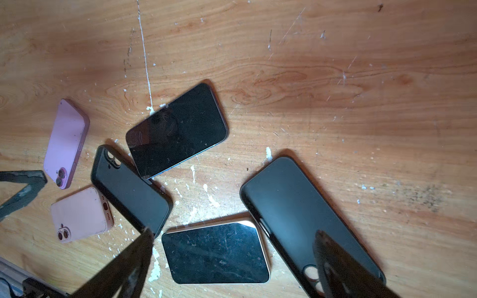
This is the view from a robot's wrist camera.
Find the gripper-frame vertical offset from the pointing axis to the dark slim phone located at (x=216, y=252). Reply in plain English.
The TCP, moving up or down in the end effector's frame to center on the dark slim phone located at (x=216, y=252), needs to go 122mm down.
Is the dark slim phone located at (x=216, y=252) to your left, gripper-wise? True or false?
True.
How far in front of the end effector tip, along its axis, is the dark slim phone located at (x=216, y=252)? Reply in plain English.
The fingertips would draw level with the dark slim phone located at (x=216, y=252) after a forward move of 69mm.
